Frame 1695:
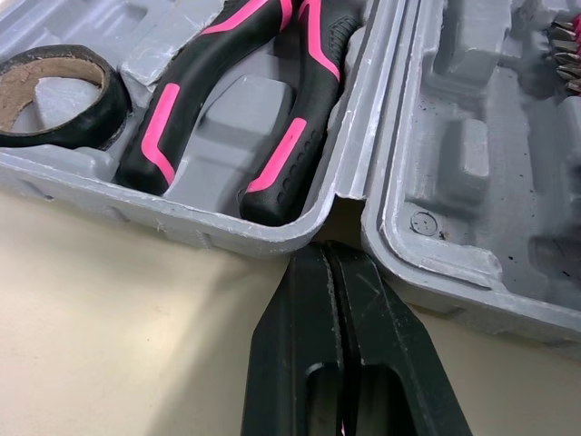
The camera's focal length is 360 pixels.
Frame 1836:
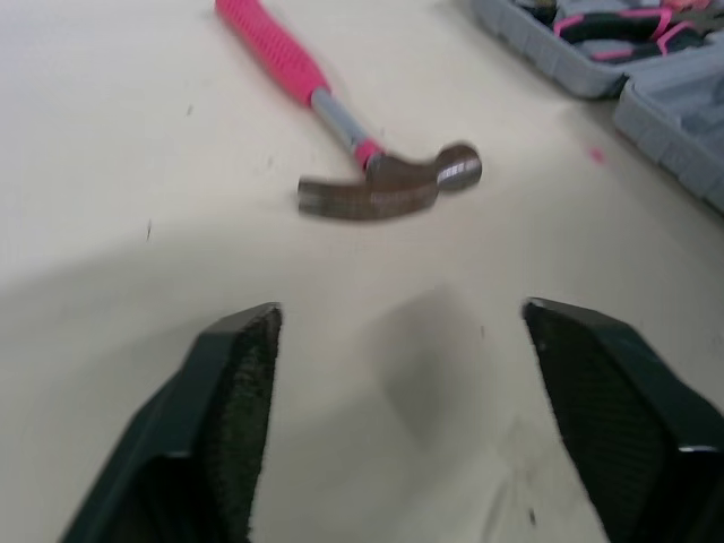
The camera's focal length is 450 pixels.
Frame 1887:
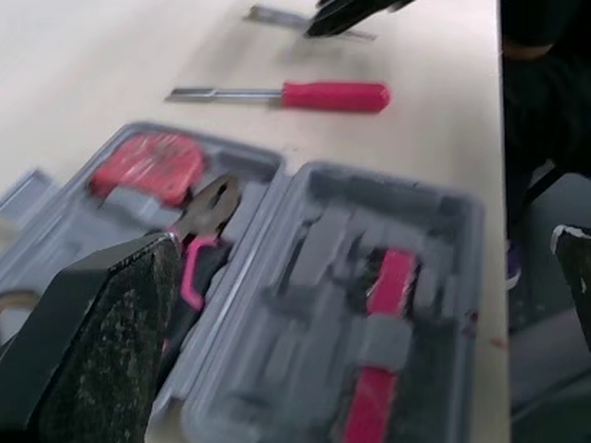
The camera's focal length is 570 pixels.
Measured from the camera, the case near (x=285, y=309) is twenty-nine centimetres away.
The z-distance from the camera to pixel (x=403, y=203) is thirty-five centimetres.
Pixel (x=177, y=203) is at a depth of thirty-four centimetres.
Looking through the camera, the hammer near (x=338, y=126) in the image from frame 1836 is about eighteen centimetres away.
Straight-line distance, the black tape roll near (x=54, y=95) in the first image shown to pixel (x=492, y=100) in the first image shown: fifteen centimetres.
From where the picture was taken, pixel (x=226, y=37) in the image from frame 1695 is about twelve centimetres away.
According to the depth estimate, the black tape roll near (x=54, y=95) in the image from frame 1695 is eleven centimetres from the camera.
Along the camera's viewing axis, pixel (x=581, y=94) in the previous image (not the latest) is twenty-three centimetres out.
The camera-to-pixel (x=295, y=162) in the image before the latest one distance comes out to eighteen centimetres.
